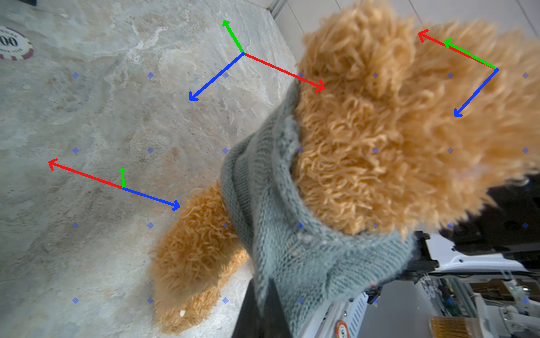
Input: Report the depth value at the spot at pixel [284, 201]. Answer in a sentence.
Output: The depth at the spot at pixel [284, 201] is 76 mm.
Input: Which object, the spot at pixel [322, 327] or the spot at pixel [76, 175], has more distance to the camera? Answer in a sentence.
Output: Between the spot at pixel [322, 327] and the spot at pixel [76, 175], the more distant from the lens is the spot at pixel [322, 327].
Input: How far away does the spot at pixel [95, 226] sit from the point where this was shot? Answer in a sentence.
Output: Relative to the camera, the spot at pixel [95, 226] sits at a depth of 207 mm.
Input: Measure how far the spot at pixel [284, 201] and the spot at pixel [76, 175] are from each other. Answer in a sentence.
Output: Measured point to point, the spot at pixel [284, 201] and the spot at pixel [76, 175] are 255 mm apart.
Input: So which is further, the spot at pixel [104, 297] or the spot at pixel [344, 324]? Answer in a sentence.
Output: Comparing how far the spot at pixel [104, 297] and the spot at pixel [344, 324] are from the camera, the farther is the spot at pixel [344, 324].
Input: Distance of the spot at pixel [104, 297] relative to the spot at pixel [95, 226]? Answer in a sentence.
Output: A straight line from the spot at pixel [95, 226] to the spot at pixel [104, 297] would be 70 mm long.
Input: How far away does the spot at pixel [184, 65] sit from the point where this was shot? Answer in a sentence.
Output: The range from the camera to the spot at pixel [184, 65] is 356 mm.
